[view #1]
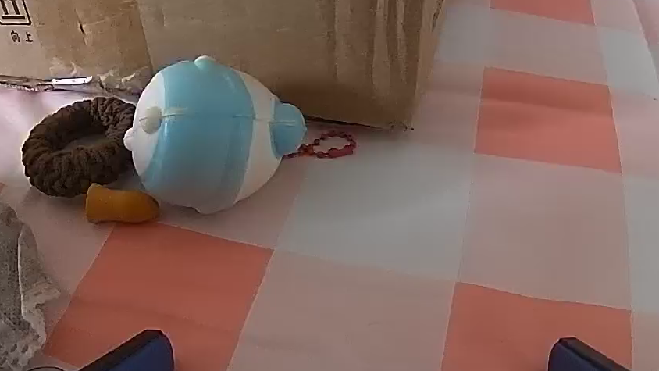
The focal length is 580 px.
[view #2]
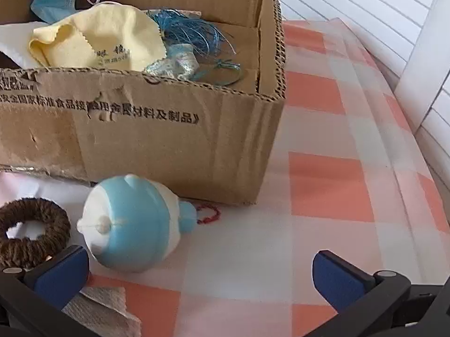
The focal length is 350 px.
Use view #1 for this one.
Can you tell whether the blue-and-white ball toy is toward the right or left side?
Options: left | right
left
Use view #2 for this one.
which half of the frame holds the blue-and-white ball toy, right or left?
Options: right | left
left
